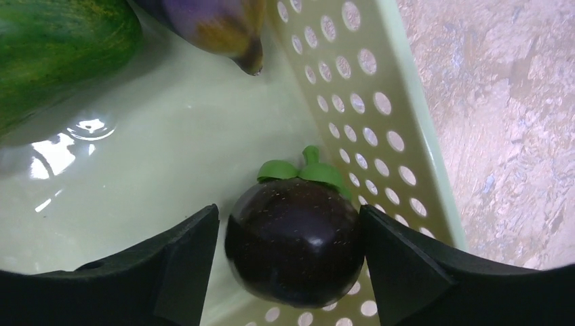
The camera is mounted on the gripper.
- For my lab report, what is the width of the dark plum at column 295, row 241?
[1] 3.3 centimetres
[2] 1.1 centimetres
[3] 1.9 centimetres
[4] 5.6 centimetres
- 4
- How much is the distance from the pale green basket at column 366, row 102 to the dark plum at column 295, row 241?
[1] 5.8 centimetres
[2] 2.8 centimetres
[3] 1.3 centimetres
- 1
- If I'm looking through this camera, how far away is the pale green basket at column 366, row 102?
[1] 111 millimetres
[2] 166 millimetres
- 1
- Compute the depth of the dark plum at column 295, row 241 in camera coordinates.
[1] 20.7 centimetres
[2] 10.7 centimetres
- 2
